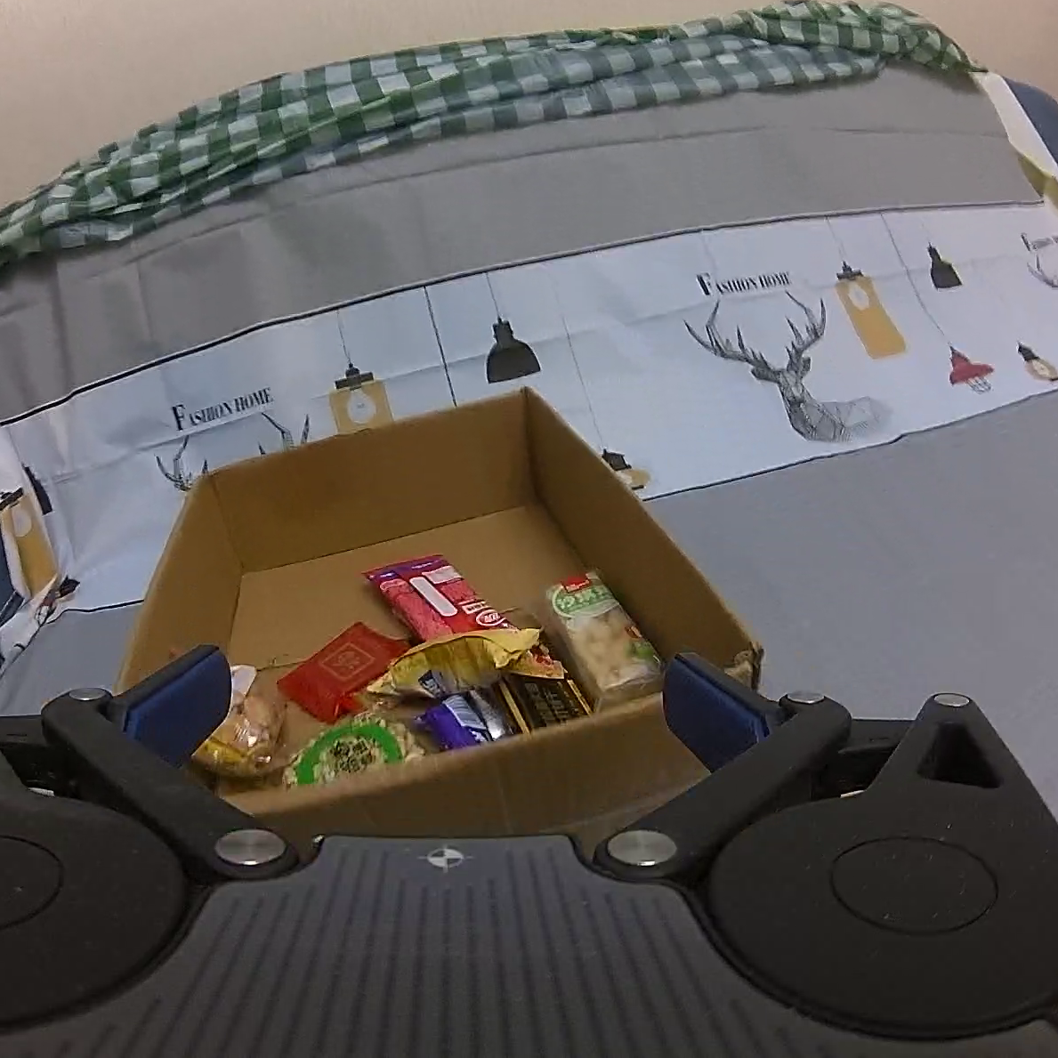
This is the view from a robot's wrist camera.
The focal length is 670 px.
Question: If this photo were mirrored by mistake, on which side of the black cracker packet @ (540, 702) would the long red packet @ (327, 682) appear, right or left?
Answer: Right

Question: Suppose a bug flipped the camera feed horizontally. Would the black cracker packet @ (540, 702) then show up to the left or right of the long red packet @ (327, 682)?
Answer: Left

